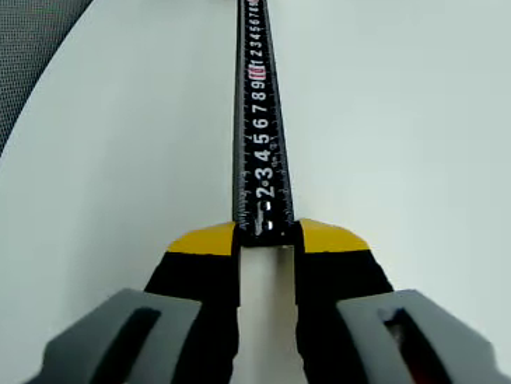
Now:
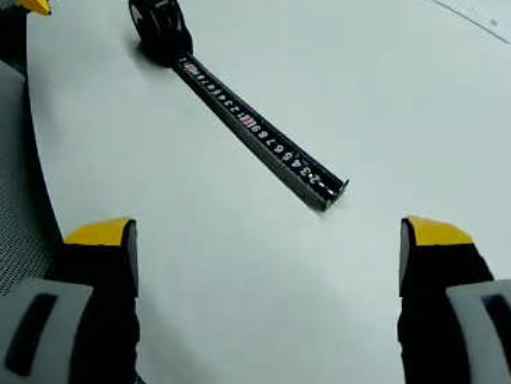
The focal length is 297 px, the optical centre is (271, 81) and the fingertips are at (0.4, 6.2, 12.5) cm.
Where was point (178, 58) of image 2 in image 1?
out of view
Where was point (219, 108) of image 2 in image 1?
[243, 46]
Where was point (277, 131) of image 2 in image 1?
[278, 101]
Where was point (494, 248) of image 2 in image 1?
out of view
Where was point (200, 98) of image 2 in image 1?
[239, 32]
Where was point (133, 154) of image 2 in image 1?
[136, 55]
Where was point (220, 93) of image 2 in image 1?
[258, 31]
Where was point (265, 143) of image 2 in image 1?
[251, 108]
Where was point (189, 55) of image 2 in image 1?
out of view
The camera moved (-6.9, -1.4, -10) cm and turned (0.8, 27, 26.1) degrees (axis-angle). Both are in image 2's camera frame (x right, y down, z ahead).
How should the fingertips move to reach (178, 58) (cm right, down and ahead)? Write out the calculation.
In image 1: out of view, so can't triangulate
Depth by eye ≈ 32.7 cm
Right of the camera ≈ -10.6 cm
Down from the camera ≈ -2.7 cm
Offset = (right, down, depth) - fingertips = (-10.6, -2.7, 32.7) - (0.4, 6.2, 12.5) = (-11.0, -8.9, 20.2) cm
Between the fingers? no
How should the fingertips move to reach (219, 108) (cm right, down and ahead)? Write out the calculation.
In image 1: (243, 46)
Lens distortion: small
Without the rotation = (243, 46) rotated by (-0.8, -27, -26.1) degrees = (73, 99)
Shift in x = 73 - 219 = -146 px
Pixels from centre = 73 - 271 = -198 px
Depth = (focal length * move right - pixels from centre * move ahead) / shift = (297 * (-6.9) - (-198) * (-10)) / (-146) = (-2049.3 - 1980) / (-146) = -4029.3 / (-146) = 27.6 cm
Right of the camera ≈ -5.0 cm
Down from the camera ≈ 2.5 cm
Offset = (right, down, depth) - fingertips = (-5.0, 2.5, 27.6) - (0.4, 6.2, 12.5) = (-5.4, -3.7, 15.1) cm
Between the fingers? no
